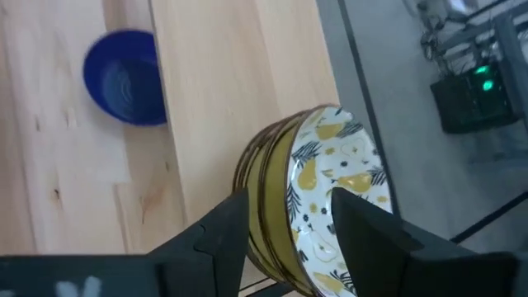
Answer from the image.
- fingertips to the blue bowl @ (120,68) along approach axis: 248 mm
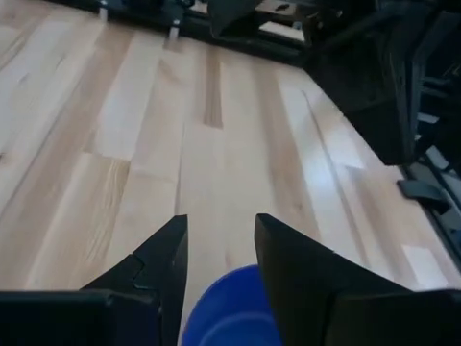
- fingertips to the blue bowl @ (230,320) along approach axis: 69 mm
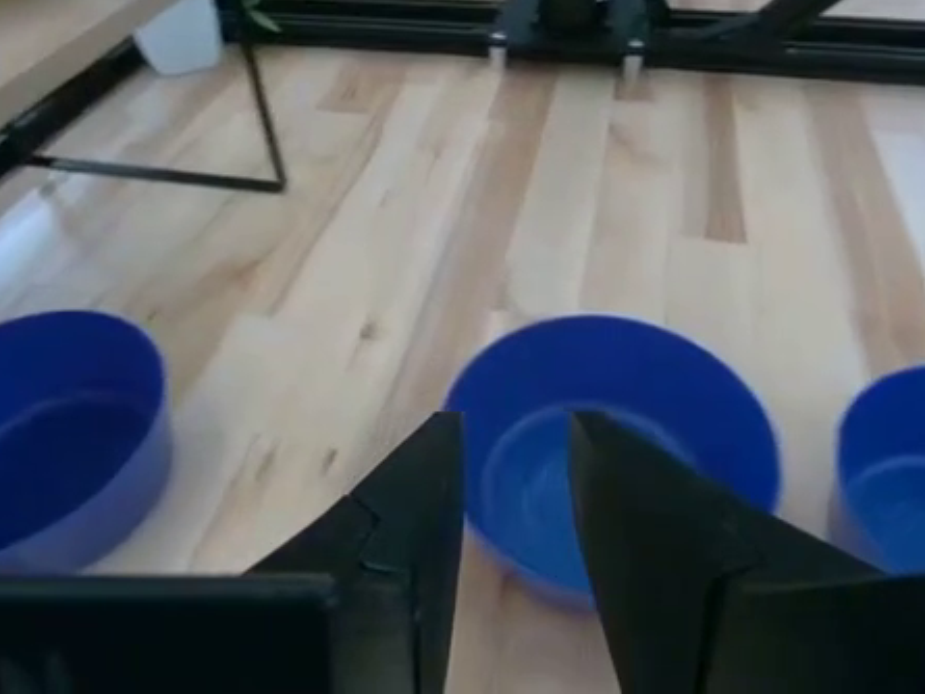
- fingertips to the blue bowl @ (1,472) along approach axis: 155 mm
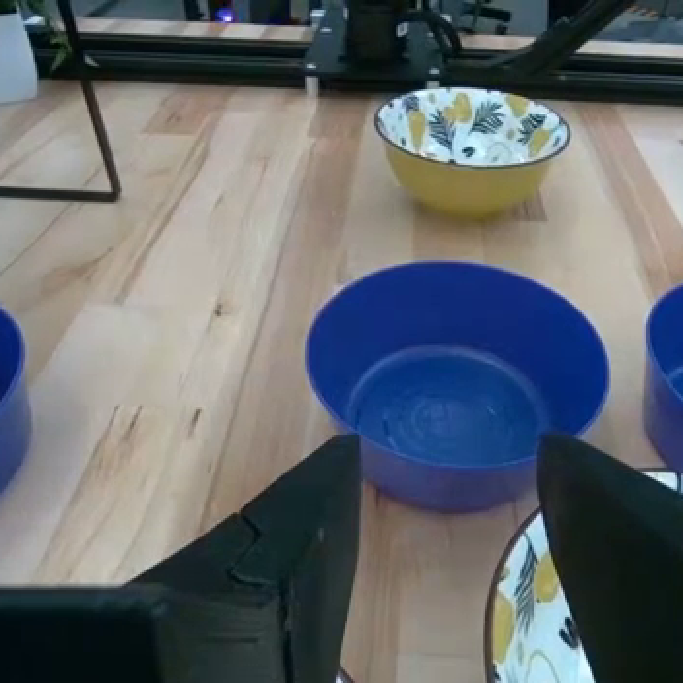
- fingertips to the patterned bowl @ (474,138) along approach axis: 378 mm
